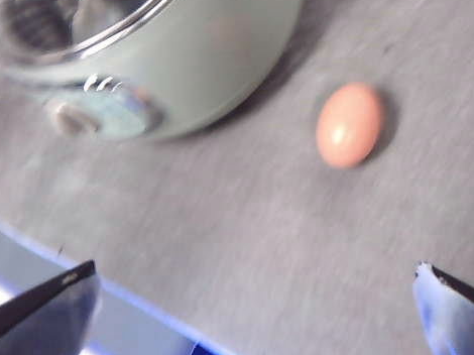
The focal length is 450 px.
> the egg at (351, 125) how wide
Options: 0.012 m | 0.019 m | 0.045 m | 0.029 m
0.045 m
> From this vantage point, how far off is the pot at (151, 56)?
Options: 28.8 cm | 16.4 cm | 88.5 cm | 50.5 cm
28.8 cm
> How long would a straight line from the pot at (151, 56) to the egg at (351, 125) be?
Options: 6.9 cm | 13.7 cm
13.7 cm
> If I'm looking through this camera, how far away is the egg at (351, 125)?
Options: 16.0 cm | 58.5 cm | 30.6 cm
30.6 cm
